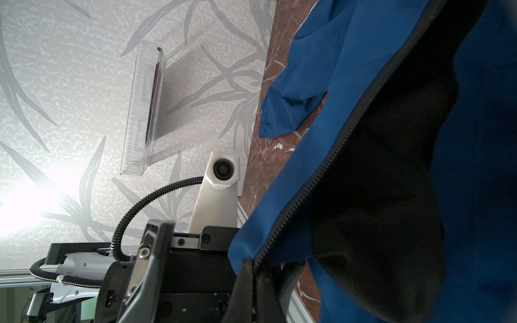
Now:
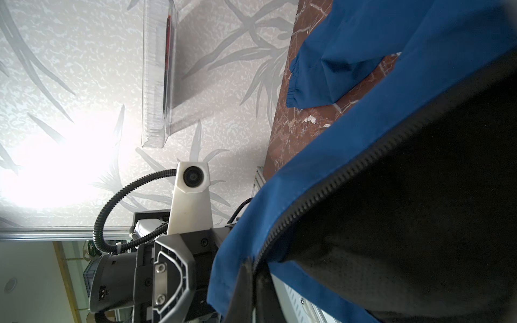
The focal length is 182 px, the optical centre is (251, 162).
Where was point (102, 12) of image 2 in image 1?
[97, 57]
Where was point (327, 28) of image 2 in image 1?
[285, 76]
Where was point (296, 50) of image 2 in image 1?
[265, 93]
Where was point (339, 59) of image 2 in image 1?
[293, 96]
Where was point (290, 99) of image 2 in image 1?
[262, 131]
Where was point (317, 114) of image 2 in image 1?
[283, 141]
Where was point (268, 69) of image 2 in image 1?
[243, 108]
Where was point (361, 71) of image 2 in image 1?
[310, 105]
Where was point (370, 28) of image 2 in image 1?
[310, 74]
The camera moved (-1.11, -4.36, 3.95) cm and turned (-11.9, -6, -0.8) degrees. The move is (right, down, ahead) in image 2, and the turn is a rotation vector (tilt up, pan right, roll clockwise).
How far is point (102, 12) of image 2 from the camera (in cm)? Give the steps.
Match in image 1: (97, 57)
Lens distortion: small, but non-square pixels can throw off triangulation
Estimated depth ≈ 47.5 cm
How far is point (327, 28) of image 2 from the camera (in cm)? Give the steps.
Match in image 1: (285, 76)
Lens distortion: small, but non-square pixels can throw off triangulation
Estimated depth ≈ 31.5 cm
